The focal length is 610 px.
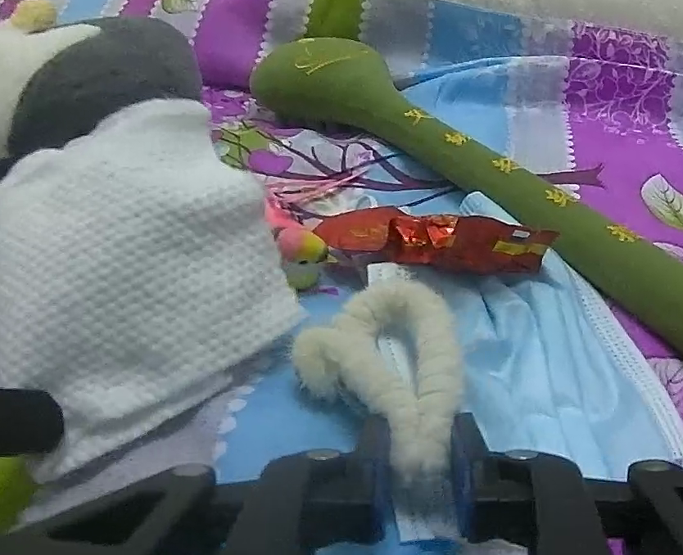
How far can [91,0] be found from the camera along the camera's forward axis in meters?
0.567

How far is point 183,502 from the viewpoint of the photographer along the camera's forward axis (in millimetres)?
88

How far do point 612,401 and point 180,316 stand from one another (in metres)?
0.145

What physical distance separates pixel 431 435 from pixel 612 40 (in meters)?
0.388

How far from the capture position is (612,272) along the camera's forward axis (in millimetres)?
223

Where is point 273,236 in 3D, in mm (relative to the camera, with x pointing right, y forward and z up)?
(-25, 225, 15)

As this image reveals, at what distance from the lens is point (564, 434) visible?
0.574 feet

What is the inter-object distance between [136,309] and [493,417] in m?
0.119

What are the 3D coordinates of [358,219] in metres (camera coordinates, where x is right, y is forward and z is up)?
(0.007, 0.274, 0.026)

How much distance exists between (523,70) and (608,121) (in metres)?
0.072

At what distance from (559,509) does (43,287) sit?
169 mm

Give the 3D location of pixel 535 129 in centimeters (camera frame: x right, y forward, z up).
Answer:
(12.2, 36.6, 9.5)

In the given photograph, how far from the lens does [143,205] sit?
0.654 ft

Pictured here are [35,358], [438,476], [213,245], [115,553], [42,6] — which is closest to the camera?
[115,553]

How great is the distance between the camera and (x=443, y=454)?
0.148 meters

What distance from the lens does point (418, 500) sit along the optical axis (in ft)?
0.493

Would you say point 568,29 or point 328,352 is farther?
point 568,29

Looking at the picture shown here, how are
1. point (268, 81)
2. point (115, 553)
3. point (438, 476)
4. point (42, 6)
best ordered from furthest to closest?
point (268, 81)
point (42, 6)
point (438, 476)
point (115, 553)

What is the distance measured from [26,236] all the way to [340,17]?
0.370 metres

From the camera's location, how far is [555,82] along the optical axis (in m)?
0.396

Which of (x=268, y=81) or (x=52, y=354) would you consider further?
(x=268, y=81)

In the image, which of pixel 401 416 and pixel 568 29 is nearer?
pixel 401 416

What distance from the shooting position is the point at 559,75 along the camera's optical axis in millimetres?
394
